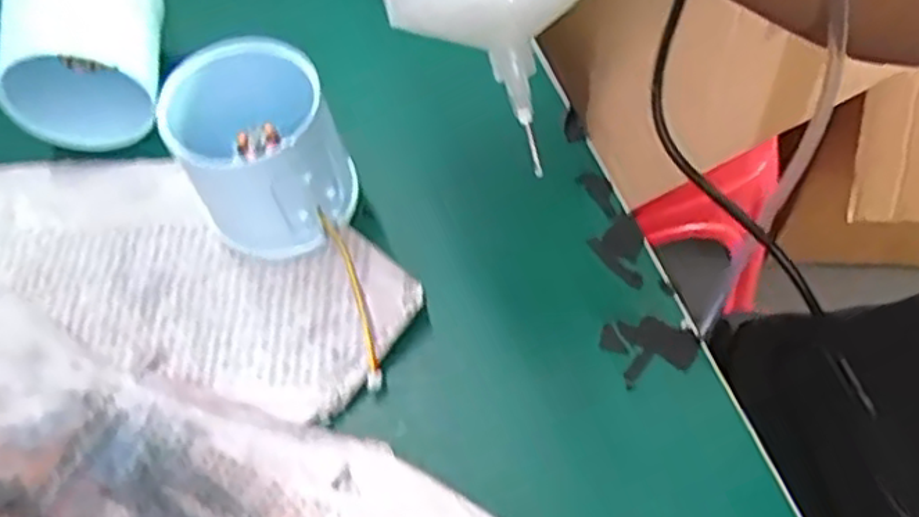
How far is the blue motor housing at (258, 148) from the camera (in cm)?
27.5
